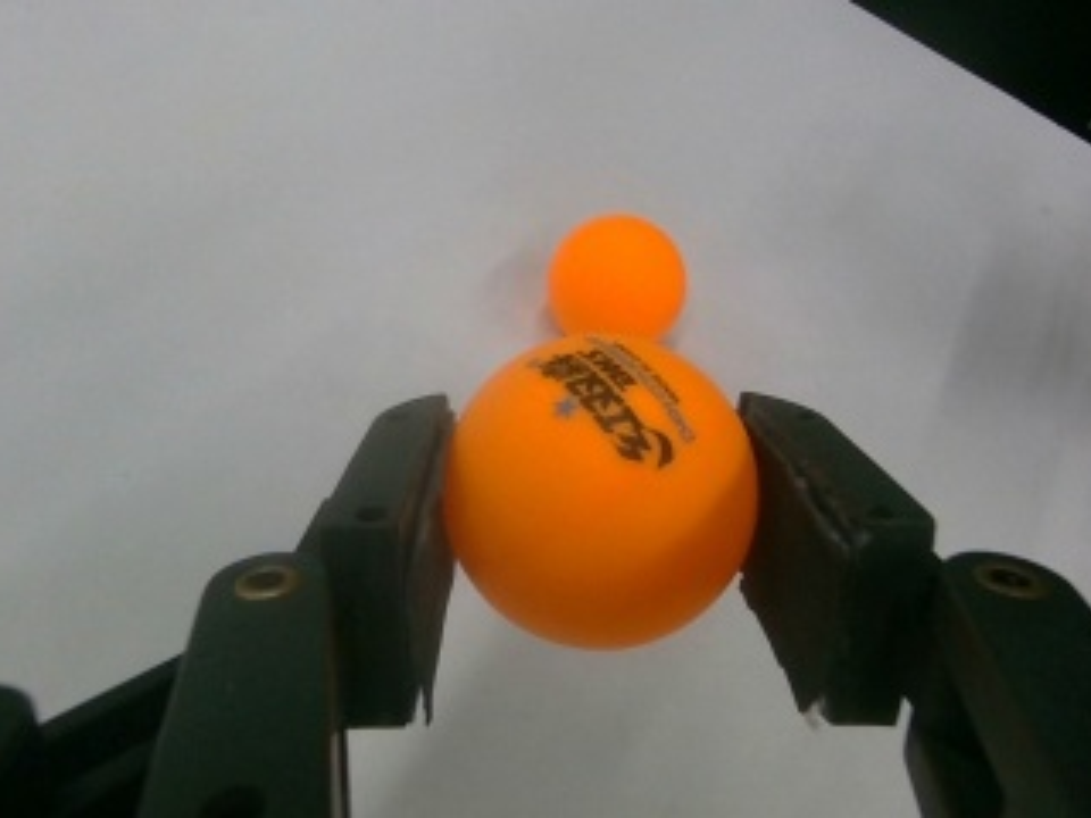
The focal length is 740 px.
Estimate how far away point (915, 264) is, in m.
0.29
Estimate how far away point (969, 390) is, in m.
0.26
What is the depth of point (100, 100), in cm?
22.8
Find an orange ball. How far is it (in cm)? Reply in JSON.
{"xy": [598, 495], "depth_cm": 6.8}
